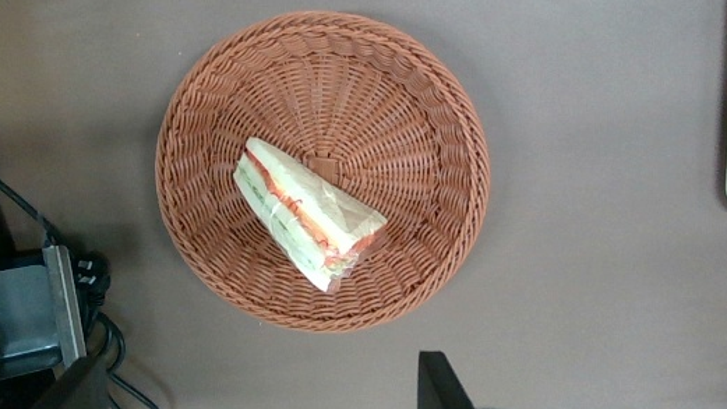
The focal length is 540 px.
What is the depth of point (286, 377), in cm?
58.1
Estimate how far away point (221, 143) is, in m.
0.51
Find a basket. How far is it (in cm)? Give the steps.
Pixel: (419, 90)
Edge pixels: (155, 172), (490, 172)
Span in pixels = 490 - 155 = 335 px
True span: about 29.3 cm
Distance = focal length * true span / span in pixels = 540 * 29.3 / 335 = 47.2 cm
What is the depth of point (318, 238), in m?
0.43
